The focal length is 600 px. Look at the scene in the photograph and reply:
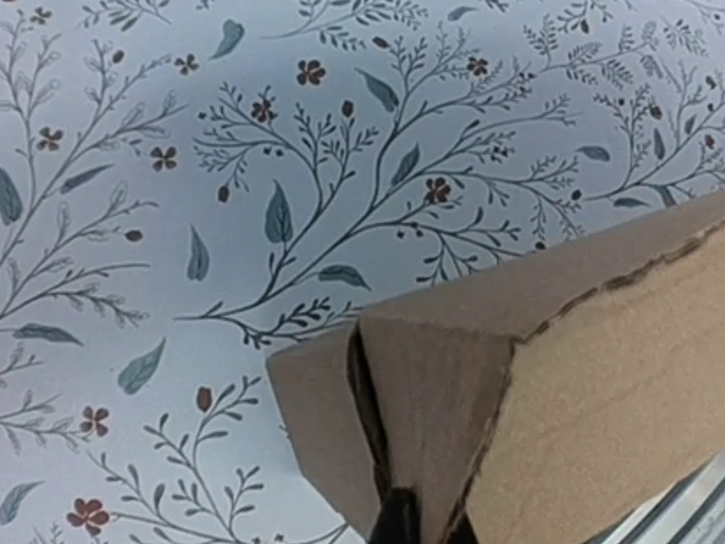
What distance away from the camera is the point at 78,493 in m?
0.251

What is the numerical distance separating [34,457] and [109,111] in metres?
0.175

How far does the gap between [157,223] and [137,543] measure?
15.5 centimetres

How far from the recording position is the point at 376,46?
0.330 m

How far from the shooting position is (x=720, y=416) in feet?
0.440

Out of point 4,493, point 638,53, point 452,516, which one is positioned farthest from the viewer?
point 638,53

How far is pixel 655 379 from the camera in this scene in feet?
0.422

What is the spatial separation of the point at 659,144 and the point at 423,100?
0.178m

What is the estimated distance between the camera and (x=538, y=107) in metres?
0.352

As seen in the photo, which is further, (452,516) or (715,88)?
(715,88)

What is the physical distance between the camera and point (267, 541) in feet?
0.886

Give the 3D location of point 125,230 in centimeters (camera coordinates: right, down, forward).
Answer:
(-11.6, -1.8, 27.8)

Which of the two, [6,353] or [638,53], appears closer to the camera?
[6,353]

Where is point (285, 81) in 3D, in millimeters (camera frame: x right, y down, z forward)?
(-43, -102, 312)

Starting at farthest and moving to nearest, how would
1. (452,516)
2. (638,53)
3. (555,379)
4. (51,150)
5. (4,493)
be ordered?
(638,53)
(51,150)
(4,493)
(555,379)
(452,516)

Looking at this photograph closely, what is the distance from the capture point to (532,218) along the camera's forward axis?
1.104ft

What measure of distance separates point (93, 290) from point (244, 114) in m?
0.119

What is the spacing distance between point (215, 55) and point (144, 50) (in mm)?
39

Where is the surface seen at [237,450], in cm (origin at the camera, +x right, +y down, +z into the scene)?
(-6.0, 8.5, 27.5)

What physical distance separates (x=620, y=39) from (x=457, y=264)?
22.2 centimetres

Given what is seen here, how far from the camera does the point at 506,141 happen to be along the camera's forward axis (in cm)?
34.1

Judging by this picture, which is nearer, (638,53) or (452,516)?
(452,516)

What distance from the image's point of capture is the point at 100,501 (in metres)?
0.254
